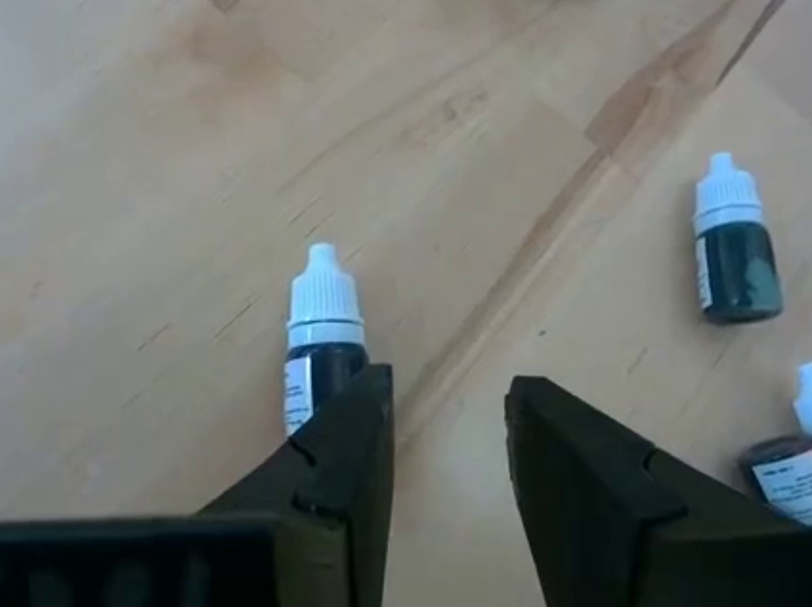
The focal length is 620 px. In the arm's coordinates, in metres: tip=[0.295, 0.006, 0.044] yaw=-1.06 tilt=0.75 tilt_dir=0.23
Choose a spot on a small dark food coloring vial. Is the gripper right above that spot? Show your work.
Small dark food coloring vial: at (325, 357)
Going straight down, the gripper lands at: (400, 429)
Gap right in the picture ≈ -0.020 m
Gap up in the picture ≈ 0.013 m
Picture right, in the arm's axes = (cos(yaw), sin(yaw)) = (cos(-1.06), sin(-1.06)) = (0.489, -0.872)
Picture up, in the arm's axes = (-sin(yaw), cos(yaw)) = (0.872, 0.489)
Move = gap right × picture right + gap up × picture up = -0.020 × (0.489, -0.872) + 0.013 × (0.872, 0.489) = (0.002, 0.024) m
Goal = tip + move = (0.295, 0.006) + (0.002, 0.024) = (0.297, 0.030) m
Length of the move = √(0.002² + 0.024²) = 0.024 m
Lined up (within 0.02 m)? 0.024 ≥ 0.02, so no
